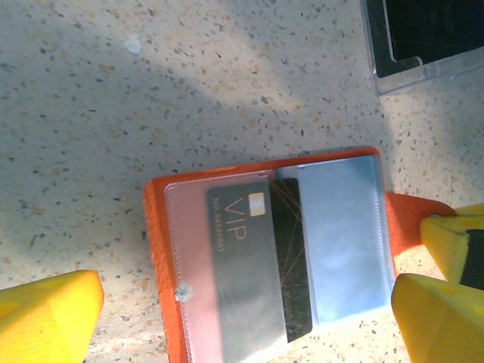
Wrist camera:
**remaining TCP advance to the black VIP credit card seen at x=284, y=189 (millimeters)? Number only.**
70

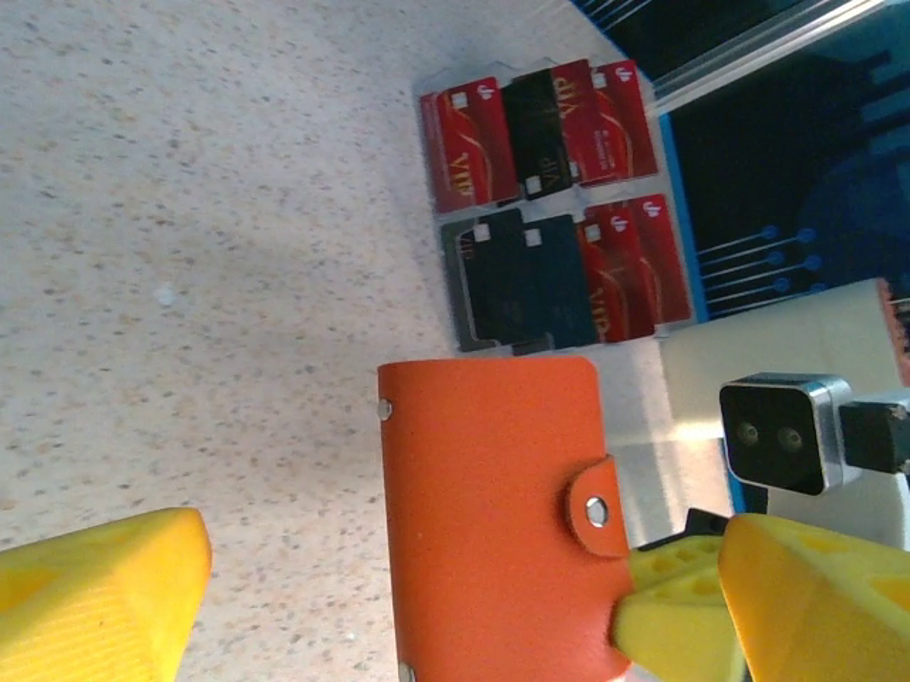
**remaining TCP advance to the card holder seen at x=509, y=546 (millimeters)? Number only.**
50

